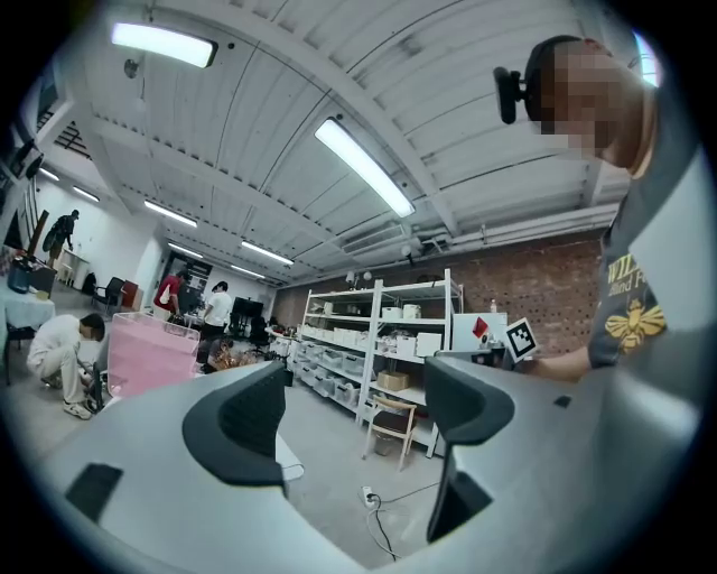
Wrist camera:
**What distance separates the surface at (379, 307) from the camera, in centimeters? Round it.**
229

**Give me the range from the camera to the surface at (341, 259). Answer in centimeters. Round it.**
410

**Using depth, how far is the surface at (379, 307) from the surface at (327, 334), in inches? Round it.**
45

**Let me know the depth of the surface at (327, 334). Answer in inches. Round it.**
113

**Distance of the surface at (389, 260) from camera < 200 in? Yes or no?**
yes

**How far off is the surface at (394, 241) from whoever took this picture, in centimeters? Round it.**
252

